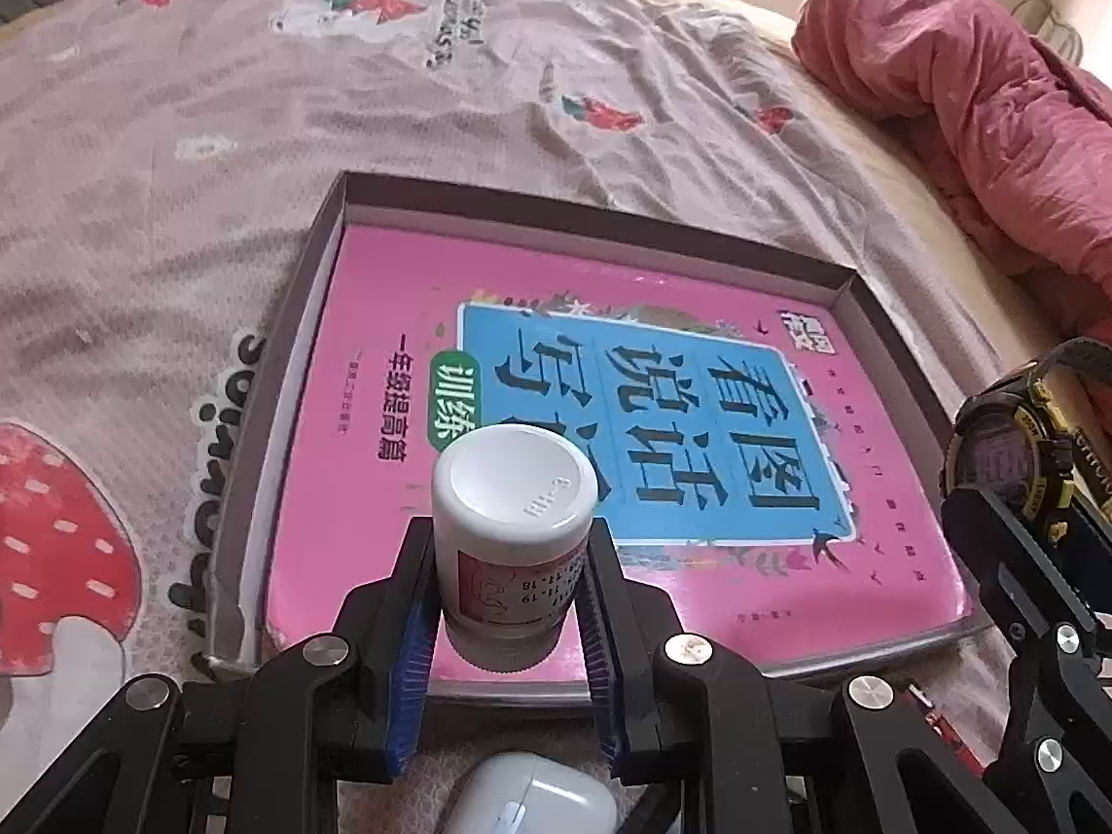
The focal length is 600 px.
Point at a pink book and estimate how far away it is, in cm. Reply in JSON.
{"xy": [622, 415], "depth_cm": 24.0}
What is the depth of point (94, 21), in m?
0.387
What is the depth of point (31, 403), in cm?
17.4
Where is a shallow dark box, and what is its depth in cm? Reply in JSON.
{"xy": [583, 215], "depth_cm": 29.4}
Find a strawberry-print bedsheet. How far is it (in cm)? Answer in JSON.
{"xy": [38, 200], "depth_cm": 23.2}
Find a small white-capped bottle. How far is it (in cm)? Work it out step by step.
Location: (512, 541)
Endpoints: (435, 548), (585, 548)
Span in pixels = 585 - 435 = 150 px
Actual span ~ 2.4 cm
Distance = focal length * actual span / span in pixels = 600 * 2.4 / 150 = 9.6 cm
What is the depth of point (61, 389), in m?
0.183
